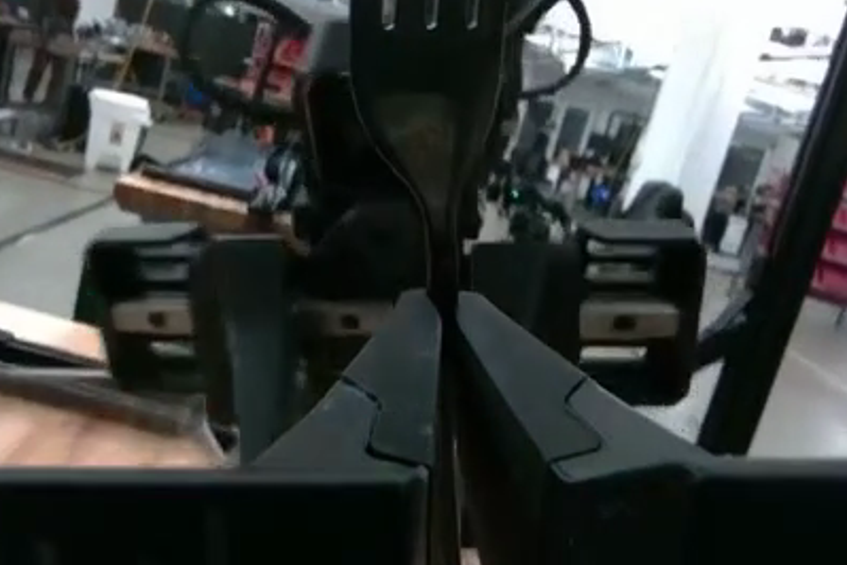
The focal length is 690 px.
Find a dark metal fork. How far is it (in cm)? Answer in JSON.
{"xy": [425, 56], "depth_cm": 10.5}
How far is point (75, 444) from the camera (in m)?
0.577
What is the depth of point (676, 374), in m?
0.207
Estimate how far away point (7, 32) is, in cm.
515.7
